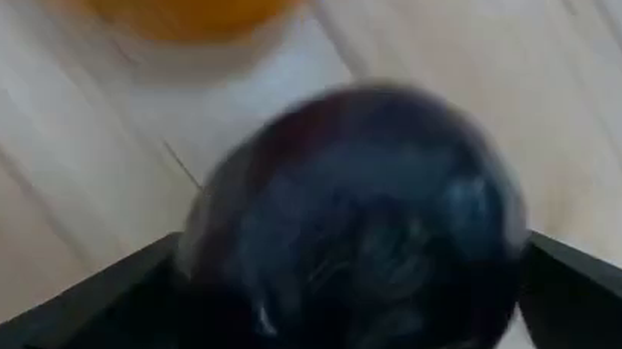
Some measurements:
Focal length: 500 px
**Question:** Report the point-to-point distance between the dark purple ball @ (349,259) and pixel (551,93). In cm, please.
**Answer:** 9.2 centimeters.

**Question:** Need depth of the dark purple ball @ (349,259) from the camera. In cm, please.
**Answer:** 7.7 centimeters.

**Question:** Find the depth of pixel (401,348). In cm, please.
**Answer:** 7.7 centimeters.

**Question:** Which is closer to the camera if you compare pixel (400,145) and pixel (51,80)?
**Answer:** Pixel (400,145).

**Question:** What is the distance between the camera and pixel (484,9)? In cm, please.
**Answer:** 13.3 centimeters.

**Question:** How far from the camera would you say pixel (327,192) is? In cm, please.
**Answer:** 7.8 centimeters.

